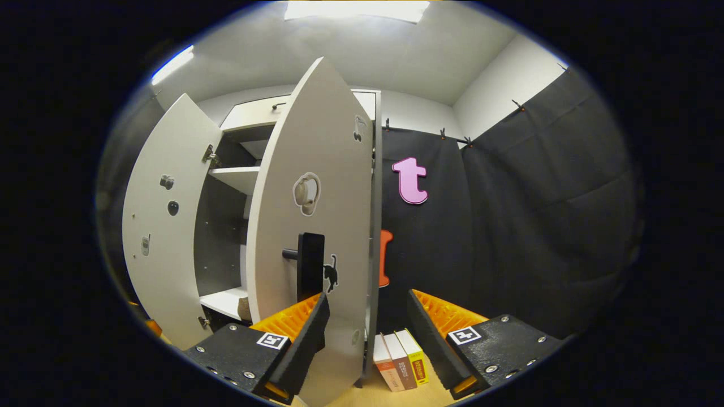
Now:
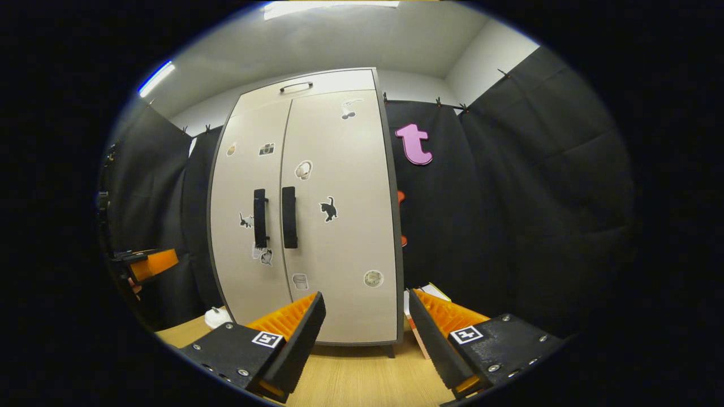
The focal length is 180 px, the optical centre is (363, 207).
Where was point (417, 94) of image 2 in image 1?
[421, 123]
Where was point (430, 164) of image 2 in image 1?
[424, 204]
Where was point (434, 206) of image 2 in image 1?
[422, 249]
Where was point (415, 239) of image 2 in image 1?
[399, 283]
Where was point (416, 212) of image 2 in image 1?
[401, 255]
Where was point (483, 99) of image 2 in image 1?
[490, 133]
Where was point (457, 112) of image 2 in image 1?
[460, 146]
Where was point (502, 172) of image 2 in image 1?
[500, 216]
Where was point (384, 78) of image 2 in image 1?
[389, 102]
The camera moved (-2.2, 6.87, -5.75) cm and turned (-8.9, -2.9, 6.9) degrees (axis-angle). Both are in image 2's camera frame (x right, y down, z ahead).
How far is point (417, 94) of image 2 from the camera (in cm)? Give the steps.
Match in image 1: (421, 123)
Lens distortion: too large to triangulate
Depth: about 140.3 cm
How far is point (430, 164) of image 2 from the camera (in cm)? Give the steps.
Match in image 1: (424, 204)
Lens distortion: too large to triangulate
Depth: about 88.8 cm
